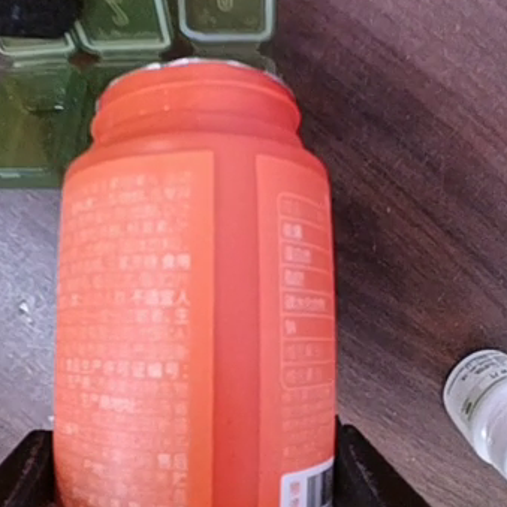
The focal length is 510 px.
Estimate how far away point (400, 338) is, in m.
0.15
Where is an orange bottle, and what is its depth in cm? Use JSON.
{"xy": [195, 425], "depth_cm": 6.6}
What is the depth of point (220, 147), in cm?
7.9
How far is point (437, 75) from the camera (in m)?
0.15
